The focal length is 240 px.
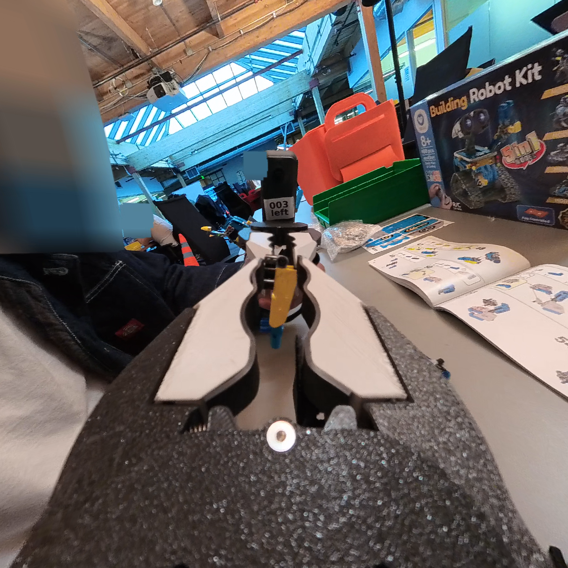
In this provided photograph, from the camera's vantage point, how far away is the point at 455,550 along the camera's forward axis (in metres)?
0.04

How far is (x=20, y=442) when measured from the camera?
0.760 feet

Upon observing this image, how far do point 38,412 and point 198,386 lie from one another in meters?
0.32

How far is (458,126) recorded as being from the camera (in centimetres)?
40.6

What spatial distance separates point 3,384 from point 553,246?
65.1 centimetres

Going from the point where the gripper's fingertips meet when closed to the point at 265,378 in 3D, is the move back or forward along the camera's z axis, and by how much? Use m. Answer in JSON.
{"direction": "forward", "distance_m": 0.148}

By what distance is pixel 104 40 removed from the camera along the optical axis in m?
3.41

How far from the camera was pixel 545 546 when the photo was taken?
12.3cm

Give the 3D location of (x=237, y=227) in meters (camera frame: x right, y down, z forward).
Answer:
(-0.114, -0.139, 0.588)

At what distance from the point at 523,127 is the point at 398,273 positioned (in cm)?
24.1

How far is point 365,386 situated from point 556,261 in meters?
0.38

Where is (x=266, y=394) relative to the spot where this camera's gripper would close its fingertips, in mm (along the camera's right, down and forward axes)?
(-20, 144, 127)

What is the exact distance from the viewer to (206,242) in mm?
1375

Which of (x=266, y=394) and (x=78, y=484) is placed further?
(x=266, y=394)

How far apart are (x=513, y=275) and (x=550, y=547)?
0.26m

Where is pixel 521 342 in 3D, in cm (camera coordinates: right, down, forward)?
(21.2, 5.2, 21.3)

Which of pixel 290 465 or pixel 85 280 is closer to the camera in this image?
pixel 290 465

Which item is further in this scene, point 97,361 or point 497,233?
point 497,233

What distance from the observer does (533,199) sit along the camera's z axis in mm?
350

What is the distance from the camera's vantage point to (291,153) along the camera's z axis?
275 mm

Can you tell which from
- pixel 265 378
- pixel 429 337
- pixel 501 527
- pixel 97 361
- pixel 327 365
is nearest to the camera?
pixel 501 527

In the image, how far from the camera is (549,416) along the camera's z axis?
167 mm

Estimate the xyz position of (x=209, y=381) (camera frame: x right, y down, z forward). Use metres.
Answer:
(-0.021, 0.027, 0.067)

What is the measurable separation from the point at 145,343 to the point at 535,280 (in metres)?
0.53

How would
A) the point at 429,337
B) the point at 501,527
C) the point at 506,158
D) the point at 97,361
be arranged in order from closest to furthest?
the point at 501,527, the point at 429,337, the point at 97,361, the point at 506,158

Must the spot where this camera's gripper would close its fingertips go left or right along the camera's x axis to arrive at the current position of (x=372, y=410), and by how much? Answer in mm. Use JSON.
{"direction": "right", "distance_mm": 23}

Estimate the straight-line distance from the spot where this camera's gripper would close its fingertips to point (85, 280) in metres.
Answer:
0.35
